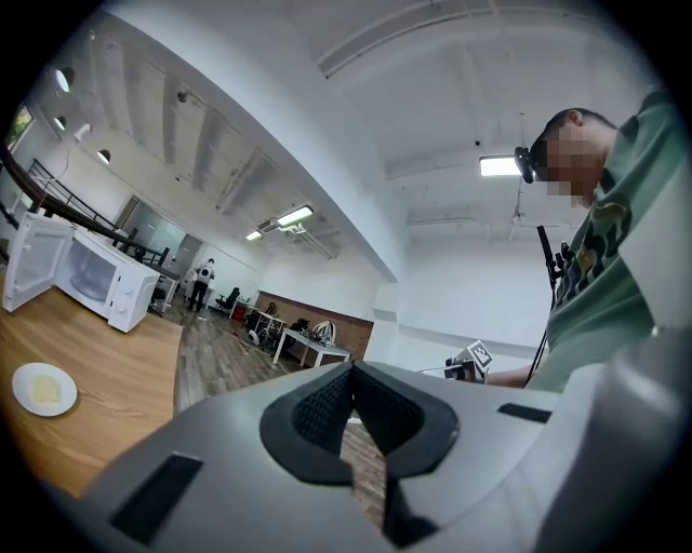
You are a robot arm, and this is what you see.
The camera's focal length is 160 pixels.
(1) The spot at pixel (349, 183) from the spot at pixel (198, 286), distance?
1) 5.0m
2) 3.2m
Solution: 1
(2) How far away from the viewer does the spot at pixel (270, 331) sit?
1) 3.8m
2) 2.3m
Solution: 1
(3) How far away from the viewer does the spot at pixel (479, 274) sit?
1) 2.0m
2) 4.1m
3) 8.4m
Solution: 1
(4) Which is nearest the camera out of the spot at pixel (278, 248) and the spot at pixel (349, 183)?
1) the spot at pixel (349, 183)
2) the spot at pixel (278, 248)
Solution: 1
